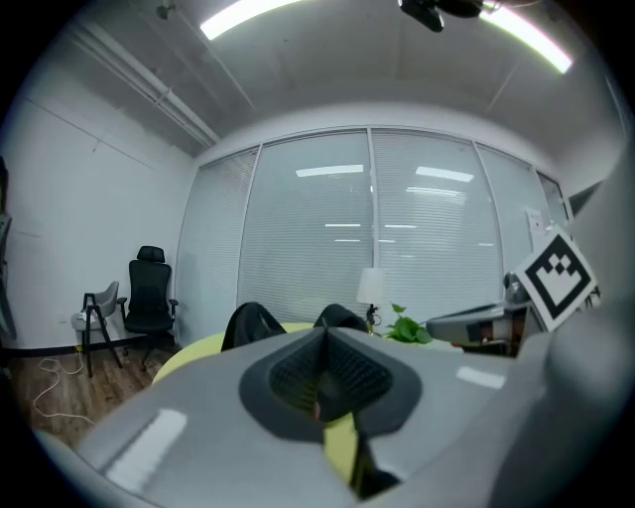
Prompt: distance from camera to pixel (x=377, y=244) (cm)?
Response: 98.2 cm

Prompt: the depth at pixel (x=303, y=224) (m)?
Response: 1.127 m

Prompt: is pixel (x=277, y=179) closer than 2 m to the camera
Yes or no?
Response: Yes

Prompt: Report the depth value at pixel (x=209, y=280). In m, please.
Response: 1.255 m

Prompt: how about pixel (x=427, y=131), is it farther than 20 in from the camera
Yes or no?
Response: Yes

